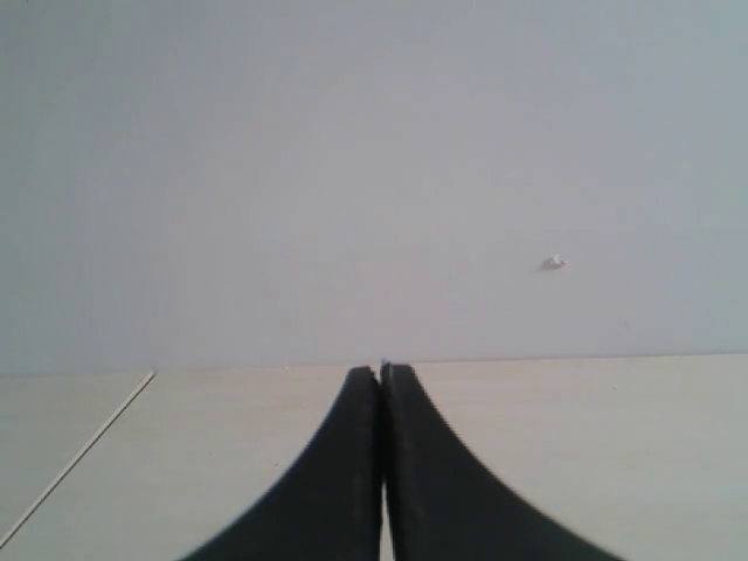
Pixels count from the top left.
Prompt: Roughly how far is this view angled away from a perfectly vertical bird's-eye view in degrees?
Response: 71

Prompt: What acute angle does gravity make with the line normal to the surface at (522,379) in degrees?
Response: 0

